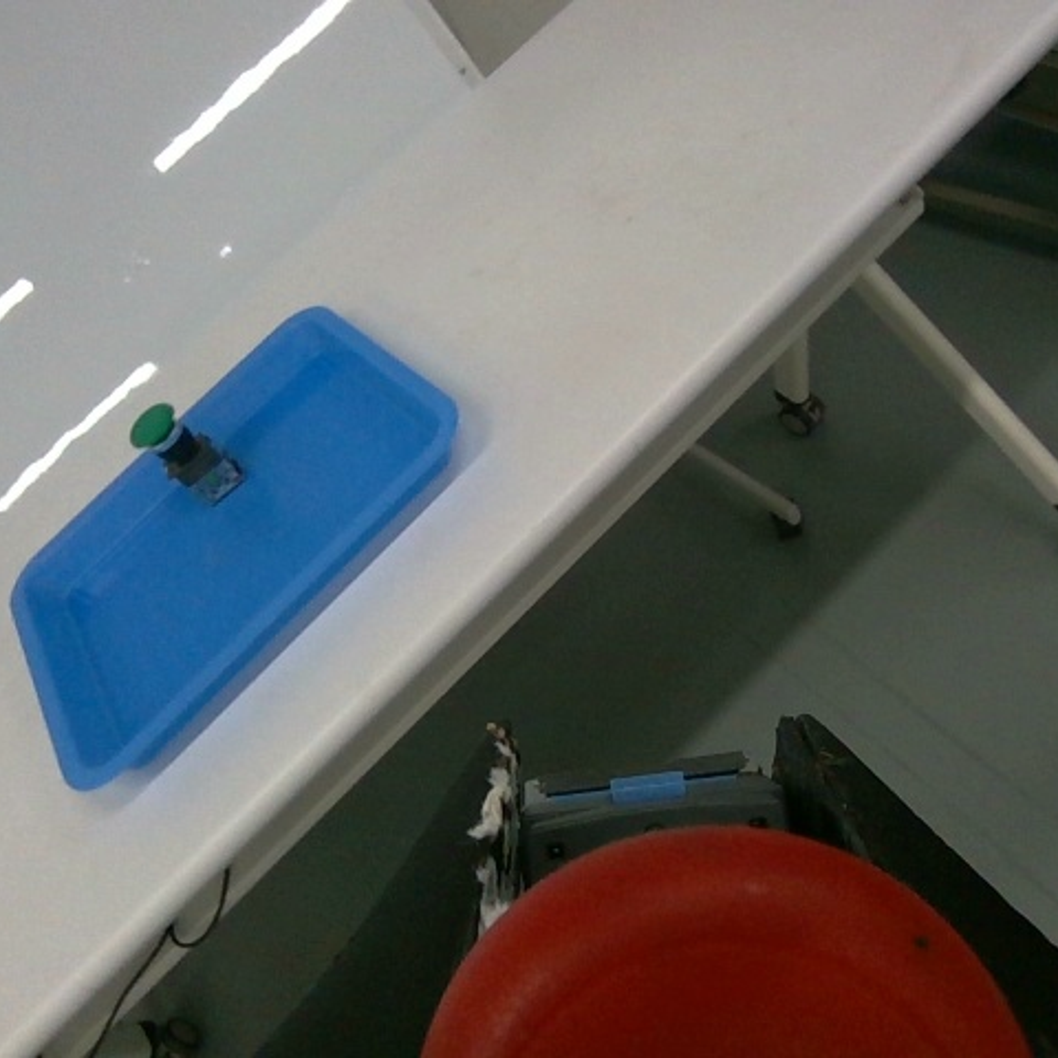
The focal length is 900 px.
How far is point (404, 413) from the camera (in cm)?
61.8
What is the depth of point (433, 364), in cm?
63.6
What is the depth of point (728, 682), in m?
1.20
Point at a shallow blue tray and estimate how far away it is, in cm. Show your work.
Pixel: (162, 600)
Endpoints: (45, 711), (402, 366)
Apparent size = √((402 - 45)² + (711 - 366)²) = 496 px
True size ≈ 31.6 cm
Depth = focal length · true size / apparent size = 900 · 31.6 / 496 = 57.3 cm
